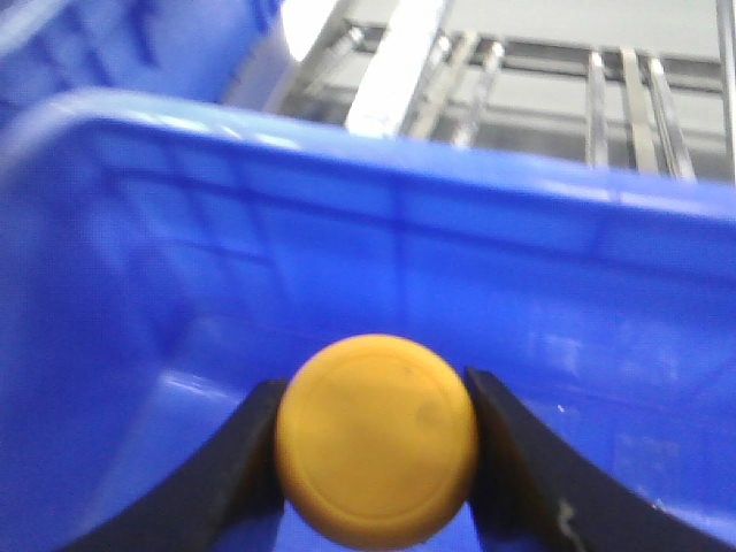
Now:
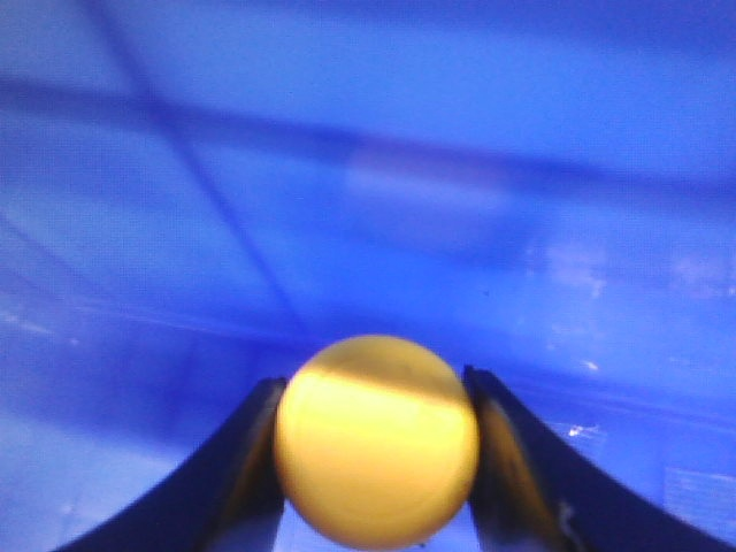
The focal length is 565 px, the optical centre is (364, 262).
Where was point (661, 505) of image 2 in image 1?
[612, 454]
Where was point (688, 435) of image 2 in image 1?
[629, 416]
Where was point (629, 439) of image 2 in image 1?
[594, 417]
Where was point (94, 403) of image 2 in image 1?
hidden
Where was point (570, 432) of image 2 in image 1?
[559, 411]
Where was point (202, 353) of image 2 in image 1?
hidden
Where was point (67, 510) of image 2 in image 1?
hidden
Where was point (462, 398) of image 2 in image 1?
moved
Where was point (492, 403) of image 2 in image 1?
on the gripper
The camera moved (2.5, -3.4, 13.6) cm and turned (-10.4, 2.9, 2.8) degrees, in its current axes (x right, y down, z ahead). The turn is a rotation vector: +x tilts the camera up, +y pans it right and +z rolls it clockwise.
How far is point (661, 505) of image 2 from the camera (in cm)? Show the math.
In image 1: (612, 454)
Lens distortion: small
With the camera's turn undone = (612, 454) rotated by (10.4, -2.9, -2.8) degrees = (575, 332)
Parallax in y = 332 - 505 = -173 px
Pixels from centre = 332 - 262 = 70 px
Depth = (focal length * move down - pixels from centre * move ahead) / parallax = (565 * (-3.4) - 70 * 13.6) / (-173) = (-1921 - 952) / (-173) = -2873 / (-173) = 16.6 cm
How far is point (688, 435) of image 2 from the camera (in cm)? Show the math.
In image 1: (629, 416)
Lens distortion: small
With the camera's turn undone = (629, 416) rotated by (10.4, -2.9, -2.8) degrees = (592, 296)
Parallax in y = 296 - 435 = -139 px
Pixels from centre = 296 - 262 = 34 px
Depth = (focal length * move down - pixels from centre * move ahead) / parallax = (565 * (-3.4) - 34 * 13.6) / (-139) = (-1921 - 462.4) / (-139) = -2383.4 / (-139) = 17.1 cm
